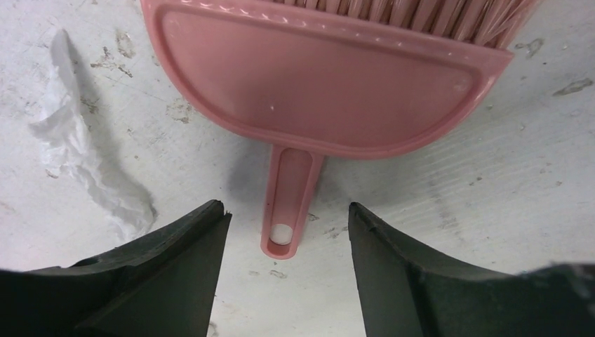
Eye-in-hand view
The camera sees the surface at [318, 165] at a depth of 13.7 cm.
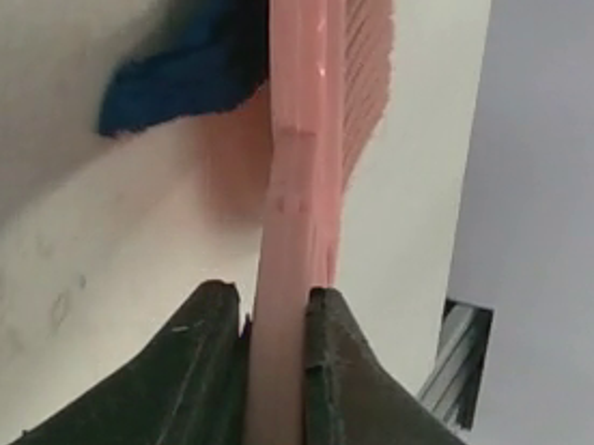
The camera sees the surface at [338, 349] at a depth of 10.9 cm.
